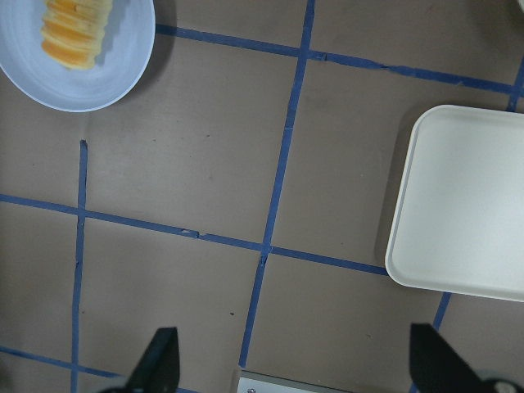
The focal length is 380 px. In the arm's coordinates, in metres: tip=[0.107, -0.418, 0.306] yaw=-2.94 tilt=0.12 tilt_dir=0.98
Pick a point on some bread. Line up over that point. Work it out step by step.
Bread: pixel (74, 33)
Going straight down, the gripper lands at: (296, 193)
Error right in the image: about -0.229 m
Error up in the image: about 0.184 m
Image right, in the arm's axes = (cos(yaw), sin(yaw)) = (cos(-2.94), sin(-2.94)) = (-0.980, -0.200)
Image up, in the arm's axes = (-sin(yaw), cos(yaw)) = (0.200, -0.980)
Move = error right * image right + error up * image up = -0.229 * (-0.980, -0.200) + 0.184 * (0.200, -0.980) = (0.261, -0.135) m
New position = tip + move = (0.107, -0.418) + (0.261, -0.135) = (0.368, -0.553) m
Length of the move = sqrt(0.261^2 + (-0.135)^2) = 0.294 m
Lined up before the move (within 0.02 m)? 0.294 >= 0.02, so no
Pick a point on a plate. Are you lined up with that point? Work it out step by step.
Plate: pixel (457, 233)
Going straight down, the gripper lands at: (296, 193)
Error right in the image: about 0.193 m
Error up in the image: about -0.052 m
Image right, in the arm's axes = (cos(yaw), sin(yaw)) = (cos(-2.94), sin(-2.94)) = (-0.980, -0.200)
Image up, in the arm's axes = (-sin(yaw), cos(yaw)) = (0.200, -0.980)
Move = error right * image right + error up * image up = 0.193 * (-0.980, -0.200) + (-0.052) * (0.200, -0.980) = (-0.200, 0.012) m
New position = tip + move = (0.107, -0.418) + (-0.200, 0.012) = (-0.093, -0.406) m
Length of the move = sqrt((-0.200)^2 + 0.012^2) = 0.200 m
Lined up (within 0.02 m)? 0.200 >= 0.02, so no
